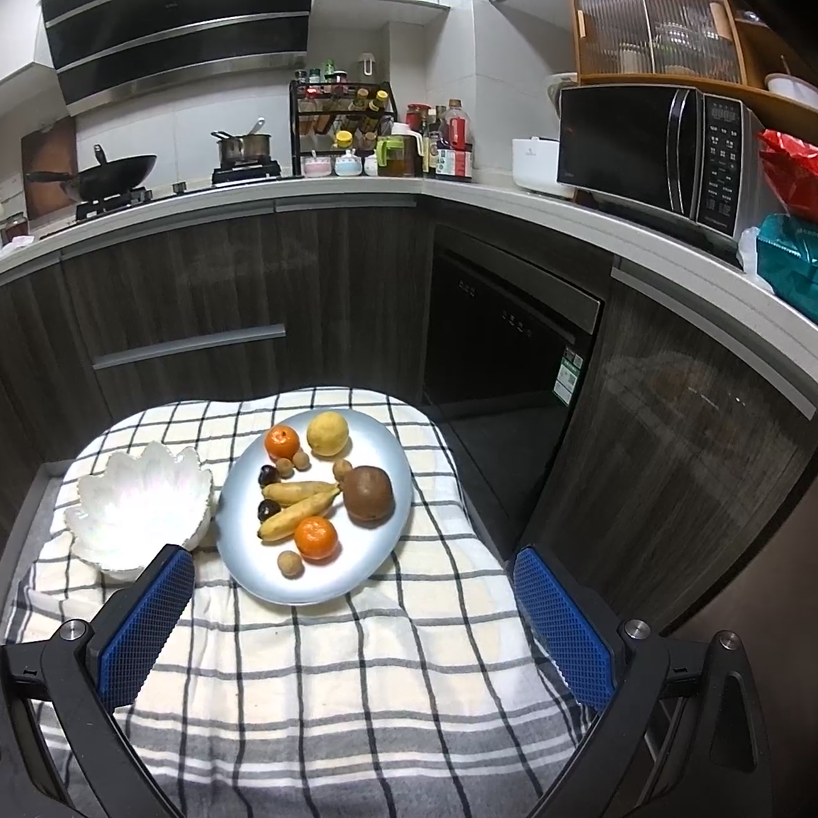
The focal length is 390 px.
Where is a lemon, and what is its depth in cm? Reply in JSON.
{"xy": [328, 430], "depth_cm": 50.0}
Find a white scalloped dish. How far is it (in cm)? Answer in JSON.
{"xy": [150, 501], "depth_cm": 46.1}
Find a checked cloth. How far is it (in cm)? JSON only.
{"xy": [402, 697], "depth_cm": 28.1}
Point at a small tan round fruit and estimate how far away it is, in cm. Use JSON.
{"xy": [290, 564], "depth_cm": 37.7}
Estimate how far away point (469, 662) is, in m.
0.30
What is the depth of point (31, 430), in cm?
98.7
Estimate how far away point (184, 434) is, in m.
0.58
